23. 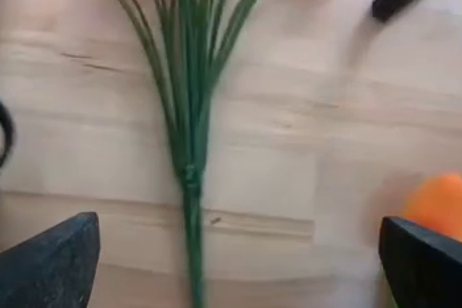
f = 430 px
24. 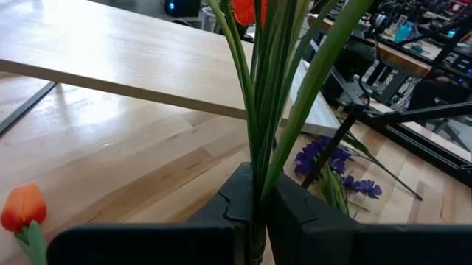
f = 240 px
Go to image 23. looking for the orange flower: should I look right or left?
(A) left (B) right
B
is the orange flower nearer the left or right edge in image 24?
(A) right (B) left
B
